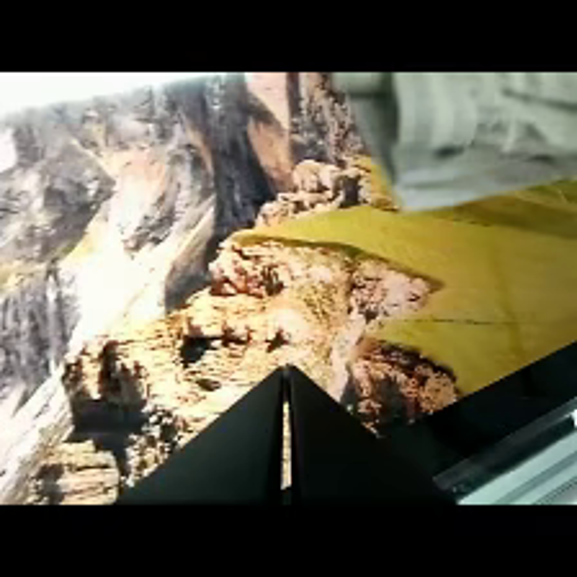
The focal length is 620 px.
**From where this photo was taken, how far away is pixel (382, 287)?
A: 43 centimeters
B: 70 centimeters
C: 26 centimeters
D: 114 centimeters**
A

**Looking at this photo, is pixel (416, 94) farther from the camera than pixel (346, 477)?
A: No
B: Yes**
B

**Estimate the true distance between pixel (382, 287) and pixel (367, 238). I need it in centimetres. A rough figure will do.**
4 centimeters

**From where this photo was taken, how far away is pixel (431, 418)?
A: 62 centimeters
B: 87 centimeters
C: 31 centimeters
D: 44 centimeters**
D

